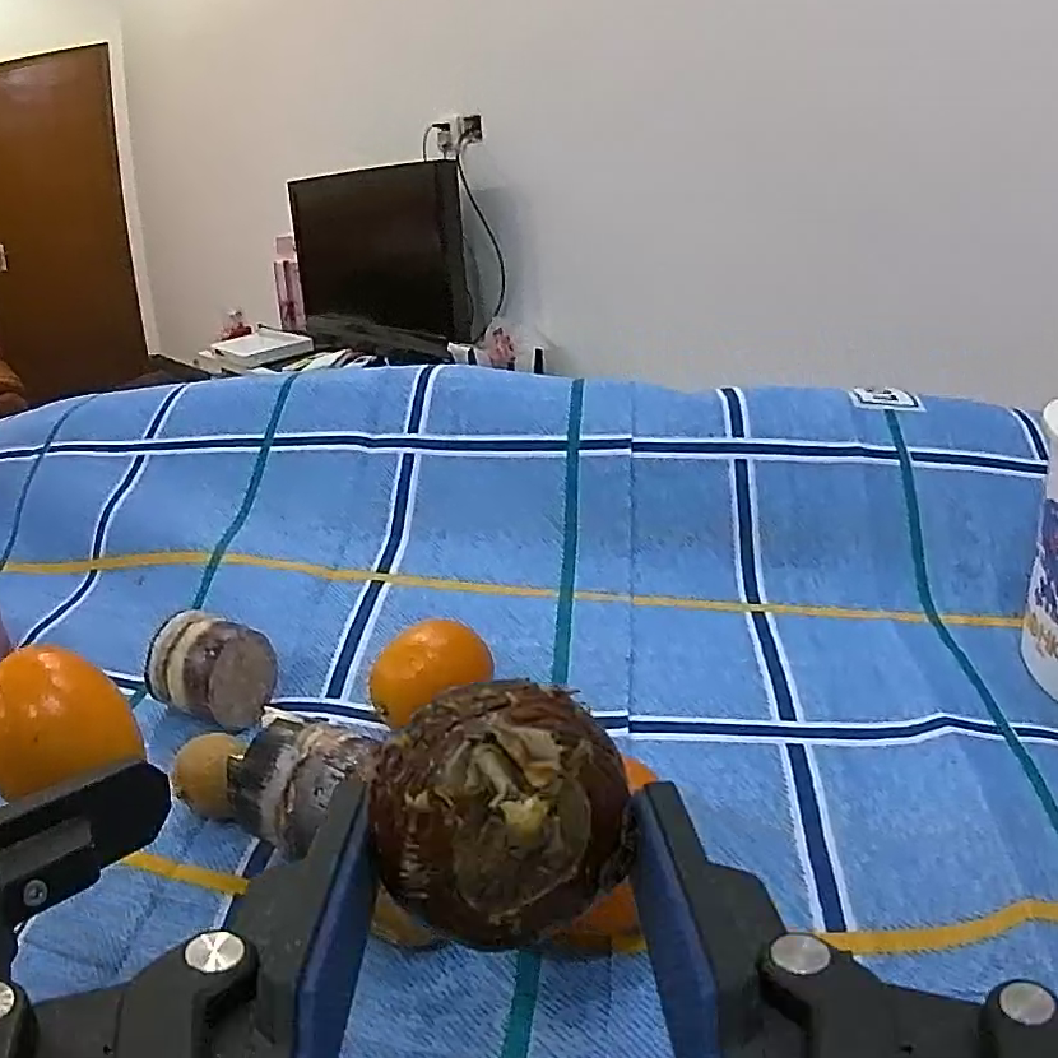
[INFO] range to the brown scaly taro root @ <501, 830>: 10 centimeters.
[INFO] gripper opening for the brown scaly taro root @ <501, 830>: 4 centimeters.
